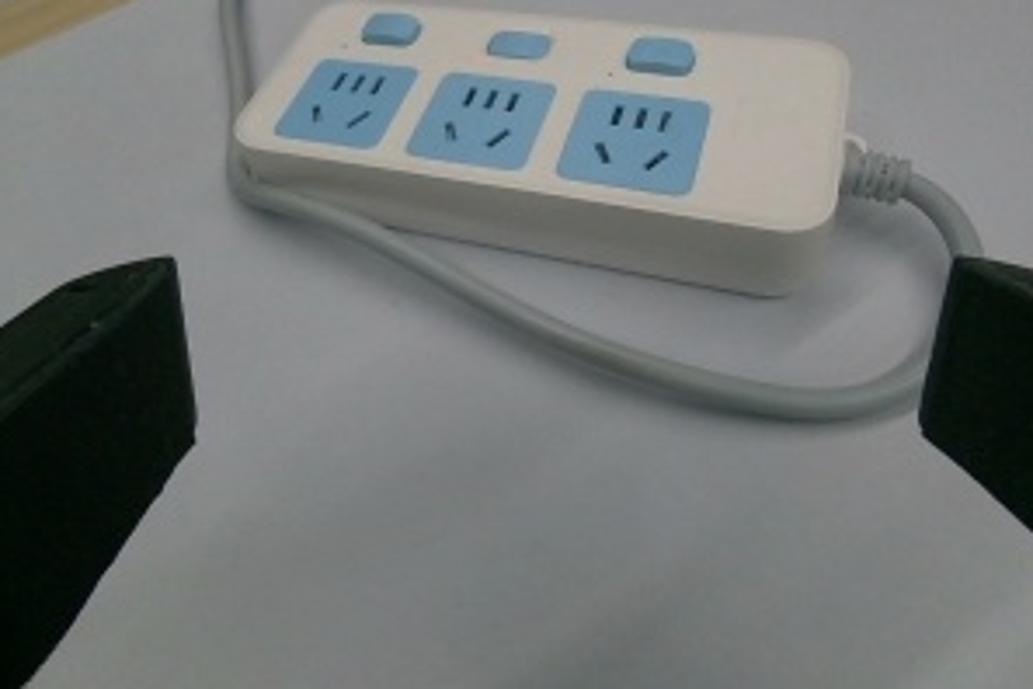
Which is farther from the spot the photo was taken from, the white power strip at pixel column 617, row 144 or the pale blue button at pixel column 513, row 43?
the pale blue button
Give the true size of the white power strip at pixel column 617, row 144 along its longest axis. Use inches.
6.4 inches
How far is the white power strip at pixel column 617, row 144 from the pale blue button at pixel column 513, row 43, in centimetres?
5.3 centimetres
